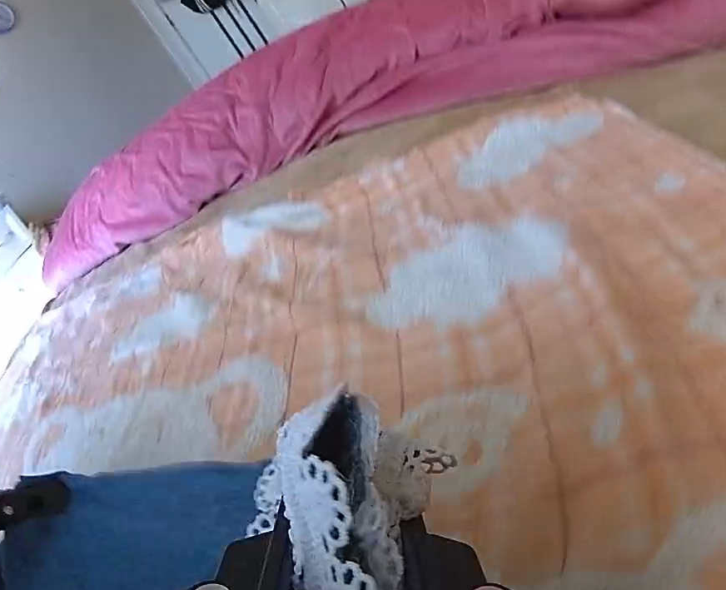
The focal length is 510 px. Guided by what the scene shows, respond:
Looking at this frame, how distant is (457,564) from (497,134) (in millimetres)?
457

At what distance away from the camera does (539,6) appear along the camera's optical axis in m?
0.55

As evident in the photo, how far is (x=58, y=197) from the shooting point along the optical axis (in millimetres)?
2119

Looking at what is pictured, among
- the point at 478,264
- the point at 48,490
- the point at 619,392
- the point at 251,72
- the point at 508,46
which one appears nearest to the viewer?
the point at 619,392

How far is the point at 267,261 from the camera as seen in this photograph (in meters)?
0.49

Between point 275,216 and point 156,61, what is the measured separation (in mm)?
3154

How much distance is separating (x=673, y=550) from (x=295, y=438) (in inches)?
5.22

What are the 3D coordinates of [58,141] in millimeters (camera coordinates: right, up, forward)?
(-1512, 836, 2189)

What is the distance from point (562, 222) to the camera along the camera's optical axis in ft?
1.03

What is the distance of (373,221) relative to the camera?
0.45 m

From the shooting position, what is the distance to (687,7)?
46.4 centimetres

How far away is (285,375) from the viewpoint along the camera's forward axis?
13.15 inches

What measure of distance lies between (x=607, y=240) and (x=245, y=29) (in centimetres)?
338.4

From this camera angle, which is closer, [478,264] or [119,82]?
[478,264]

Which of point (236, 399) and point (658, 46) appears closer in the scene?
point (236, 399)

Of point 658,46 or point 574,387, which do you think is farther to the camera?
point 658,46

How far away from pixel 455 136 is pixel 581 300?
0.32 metres

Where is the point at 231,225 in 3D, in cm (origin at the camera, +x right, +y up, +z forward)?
(-15.1, 8.3, 58.0)

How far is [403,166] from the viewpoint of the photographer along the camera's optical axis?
502 millimetres

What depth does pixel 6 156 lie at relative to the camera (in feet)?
6.22

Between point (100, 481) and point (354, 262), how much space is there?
0.25 meters

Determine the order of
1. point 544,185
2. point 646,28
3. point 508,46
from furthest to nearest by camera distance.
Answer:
point 508,46, point 646,28, point 544,185

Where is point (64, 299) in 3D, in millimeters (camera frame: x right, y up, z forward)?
(-622, 10, 945)
